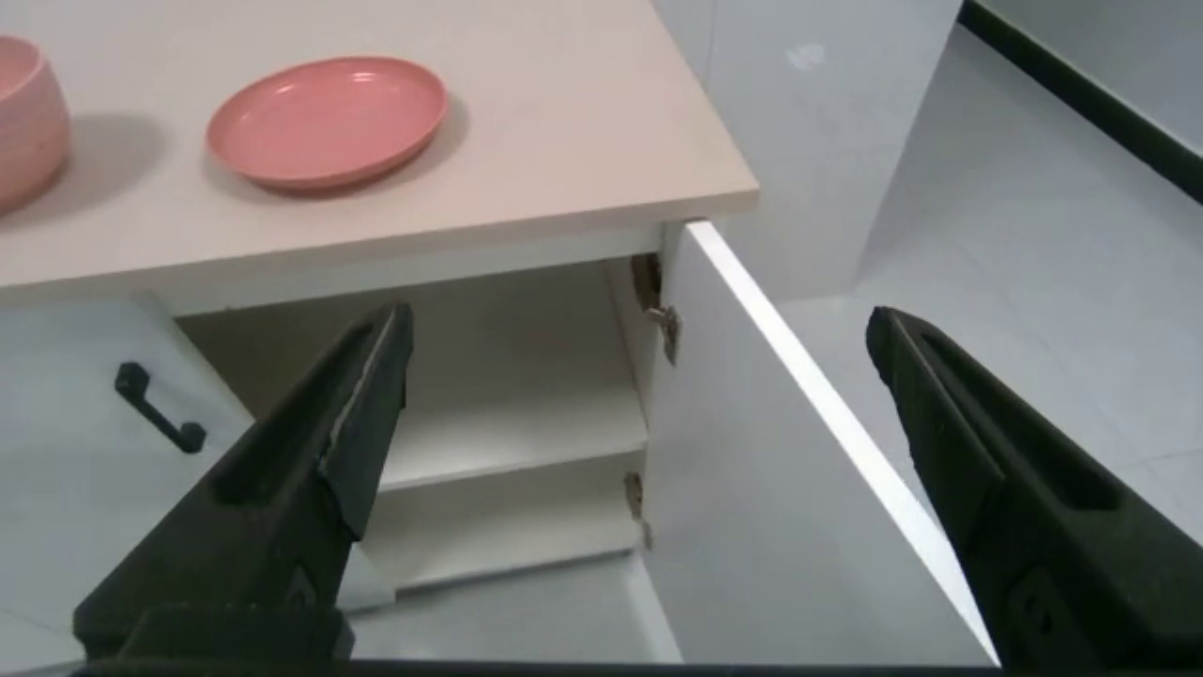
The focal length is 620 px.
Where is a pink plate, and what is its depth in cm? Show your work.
Position in the image: (335, 119)
Edges: (209, 143), (447, 104)
Size in the image = √((447 − 209)² + (143 − 104)²) = 241 px
Real size ≈ 17.1 cm
Distance from the camera = focal length × real size / size in the image = 620 × 17.1 / 241 = 44.0 cm
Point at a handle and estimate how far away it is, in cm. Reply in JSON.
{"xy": [132, 382], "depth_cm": 46.0}
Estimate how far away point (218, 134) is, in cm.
44.9
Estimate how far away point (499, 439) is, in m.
0.728
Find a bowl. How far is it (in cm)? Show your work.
Position in the image: (34, 123)
Edges: (34, 46), (34, 196)
Size in the image = 196 − 46 = 150 px
Real size ≈ 10.1 cm
Distance from the camera = focal length × real size / size in the image = 620 × 10.1 / 150 = 41.7 cm
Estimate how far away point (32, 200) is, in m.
0.430
